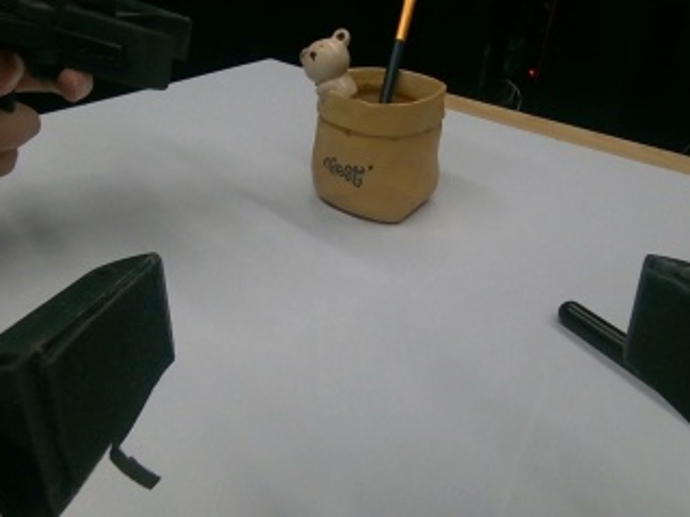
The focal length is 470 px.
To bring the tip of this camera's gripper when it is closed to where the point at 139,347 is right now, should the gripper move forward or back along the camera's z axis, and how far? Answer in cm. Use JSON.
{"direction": "back", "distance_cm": 3.6}

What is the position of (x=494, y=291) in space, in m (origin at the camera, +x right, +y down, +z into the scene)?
(0.079, 0.018, 0.245)

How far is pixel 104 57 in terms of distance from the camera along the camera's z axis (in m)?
0.20

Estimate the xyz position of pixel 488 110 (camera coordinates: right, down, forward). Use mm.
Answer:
(161, -166, 521)

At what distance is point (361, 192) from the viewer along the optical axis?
0.946ft

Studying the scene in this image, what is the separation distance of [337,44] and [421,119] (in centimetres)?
6.4

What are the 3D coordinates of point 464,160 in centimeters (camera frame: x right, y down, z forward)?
(9.7, -7.9, 37.4)

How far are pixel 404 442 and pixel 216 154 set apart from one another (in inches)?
11.46

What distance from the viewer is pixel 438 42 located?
137.3cm

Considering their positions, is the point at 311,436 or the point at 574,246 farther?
the point at 574,246

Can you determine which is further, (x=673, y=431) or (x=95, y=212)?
(x=95, y=212)

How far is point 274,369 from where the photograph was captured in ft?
0.68

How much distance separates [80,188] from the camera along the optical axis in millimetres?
339

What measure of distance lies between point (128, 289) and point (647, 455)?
18.6 centimetres

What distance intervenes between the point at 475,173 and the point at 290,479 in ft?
0.87

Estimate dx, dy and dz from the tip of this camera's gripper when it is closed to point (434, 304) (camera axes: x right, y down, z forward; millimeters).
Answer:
(33, 17, 125)

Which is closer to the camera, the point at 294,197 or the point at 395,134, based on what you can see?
the point at 395,134

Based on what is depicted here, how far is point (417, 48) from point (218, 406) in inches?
53.55

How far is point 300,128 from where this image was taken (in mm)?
433

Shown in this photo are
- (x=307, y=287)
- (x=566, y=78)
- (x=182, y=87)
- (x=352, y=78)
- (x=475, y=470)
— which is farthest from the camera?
(x=566, y=78)

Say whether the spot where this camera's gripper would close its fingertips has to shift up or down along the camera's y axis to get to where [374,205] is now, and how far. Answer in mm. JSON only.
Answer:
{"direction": "up", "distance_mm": 39}

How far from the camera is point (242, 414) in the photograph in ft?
0.61

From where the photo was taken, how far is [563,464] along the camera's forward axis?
167 millimetres

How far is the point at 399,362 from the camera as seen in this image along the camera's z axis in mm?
208

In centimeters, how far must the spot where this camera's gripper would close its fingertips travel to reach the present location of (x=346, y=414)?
9.4

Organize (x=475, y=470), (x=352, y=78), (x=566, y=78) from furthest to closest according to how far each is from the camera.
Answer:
(x=566, y=78) → (x=352, y=78) → (x=475, y=470)

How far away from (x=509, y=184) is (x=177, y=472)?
0.929ft
